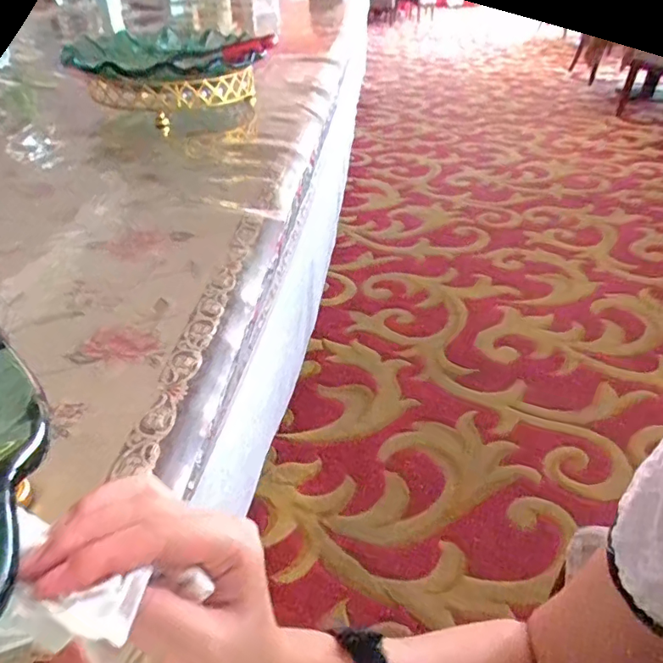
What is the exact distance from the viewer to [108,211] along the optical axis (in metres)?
0.652

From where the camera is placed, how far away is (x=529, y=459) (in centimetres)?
133.3

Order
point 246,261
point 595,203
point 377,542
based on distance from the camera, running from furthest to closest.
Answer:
point 595,203, point 377,542, point 246,261

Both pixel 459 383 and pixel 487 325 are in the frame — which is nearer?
pixel 459 383

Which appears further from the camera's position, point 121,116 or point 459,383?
point 459,383

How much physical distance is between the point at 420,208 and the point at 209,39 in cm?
172.7

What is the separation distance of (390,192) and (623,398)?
1.680 m

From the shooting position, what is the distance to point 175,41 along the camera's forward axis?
1.112 meters

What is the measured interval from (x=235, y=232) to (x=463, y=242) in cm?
192.0

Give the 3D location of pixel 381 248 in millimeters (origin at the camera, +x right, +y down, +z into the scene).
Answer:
(219, -365, 2315)

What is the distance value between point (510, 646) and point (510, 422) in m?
1.161

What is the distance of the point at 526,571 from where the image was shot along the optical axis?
1172 mm

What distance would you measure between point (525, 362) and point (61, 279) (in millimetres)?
1407

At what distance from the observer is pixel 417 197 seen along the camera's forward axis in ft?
9.153

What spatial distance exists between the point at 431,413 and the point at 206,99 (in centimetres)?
101.3

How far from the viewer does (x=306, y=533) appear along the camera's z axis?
44.88 inches

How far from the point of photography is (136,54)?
1.082 metres

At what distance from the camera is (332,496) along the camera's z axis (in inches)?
48.47

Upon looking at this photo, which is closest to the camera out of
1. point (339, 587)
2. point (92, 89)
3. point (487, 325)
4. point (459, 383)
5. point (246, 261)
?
point (246, 261)

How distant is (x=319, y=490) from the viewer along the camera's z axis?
125.0 cm

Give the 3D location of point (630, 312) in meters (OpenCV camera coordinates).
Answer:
(1.035, -0.066, 1.814)

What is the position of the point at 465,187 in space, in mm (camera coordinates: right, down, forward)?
(694, -747, 2722)

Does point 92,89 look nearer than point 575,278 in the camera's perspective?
Yes
